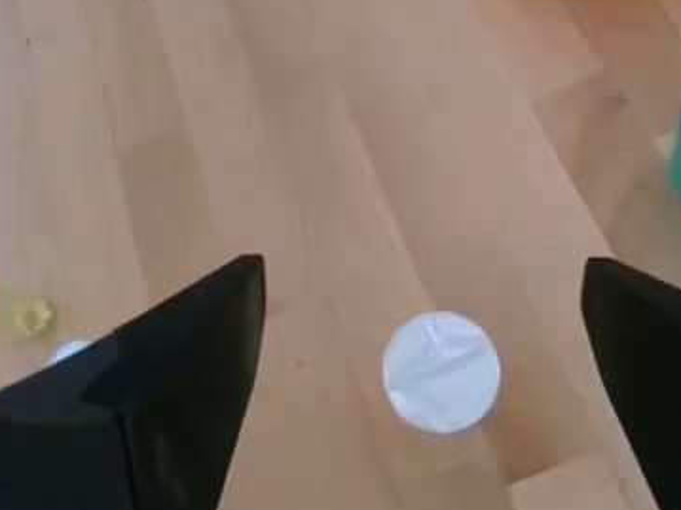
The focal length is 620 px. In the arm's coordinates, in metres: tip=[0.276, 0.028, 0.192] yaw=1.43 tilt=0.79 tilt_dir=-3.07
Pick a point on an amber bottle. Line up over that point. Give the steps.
Amber bottle: pixel (442, 370)
Spot straight below the gripper: (477, 372)
Offset right in the picture: about -0.012 m
Offset up in the picture: about 0.001 m
Picture right, in the arm's axes = (cos(yaw), sin(yaw)) = (cos(1.43), sin(1.43)) = (0.140, 0.990)
Picture up, in the arm's axes = (-sin(yaw), cos(yaw)) = (-0.990, 0.140)
Move = offset right * picture right + offset up * picture up = -0.012 * (0.140, 0.990) + 0.001 * (-0.990, 0.140) = (-0.003, -0.012) m
Target = tip + move = (0.276, 0.028) + (-0.003, -0.012) = (0.273, 0.016) m
Length of the move = sqrt((-0.003)^2 + (-0.012)^2) = 0.012 m
Lined up before moving (within 0.02 m)? 0.012 < 0.02, so yes
